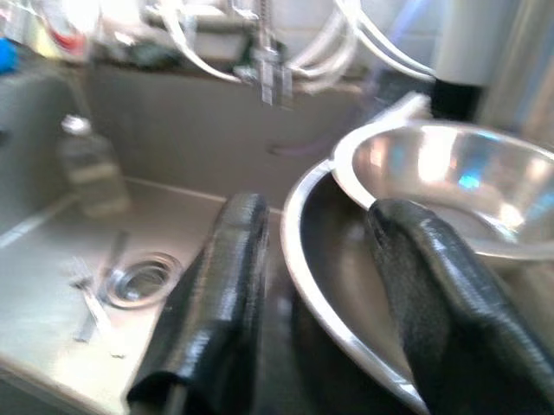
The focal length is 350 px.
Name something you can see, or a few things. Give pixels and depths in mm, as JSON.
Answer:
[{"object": "wider steel bowl", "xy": [303, 259], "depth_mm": 132}, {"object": "small bowl", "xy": [450, 186], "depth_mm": 199}, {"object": "fork", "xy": [86, 298], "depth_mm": 459}]

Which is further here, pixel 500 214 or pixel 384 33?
pixel 384 33

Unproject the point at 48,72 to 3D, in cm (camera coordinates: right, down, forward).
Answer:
(-37.0, -21.2, 56.7)

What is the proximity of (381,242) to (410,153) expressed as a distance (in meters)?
0.13

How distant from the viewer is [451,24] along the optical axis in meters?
0.29

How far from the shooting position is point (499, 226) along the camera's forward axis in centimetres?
17.8

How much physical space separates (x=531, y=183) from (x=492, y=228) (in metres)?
0.03

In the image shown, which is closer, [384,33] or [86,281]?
[384,33]

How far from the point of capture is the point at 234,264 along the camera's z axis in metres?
0.06

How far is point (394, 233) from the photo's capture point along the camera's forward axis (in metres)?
0.08

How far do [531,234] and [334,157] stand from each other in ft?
0.33

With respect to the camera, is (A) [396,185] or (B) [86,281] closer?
(A) [396,185]

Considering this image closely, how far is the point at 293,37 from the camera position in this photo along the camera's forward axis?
0.47m

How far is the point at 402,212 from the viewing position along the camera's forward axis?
0.267 ft

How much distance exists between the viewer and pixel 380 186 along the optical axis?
0.20 meters

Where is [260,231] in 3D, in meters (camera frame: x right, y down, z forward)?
(-0.003, 0.007, 0.078)

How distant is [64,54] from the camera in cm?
57.8

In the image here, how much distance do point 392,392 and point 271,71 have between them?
1.015 feet
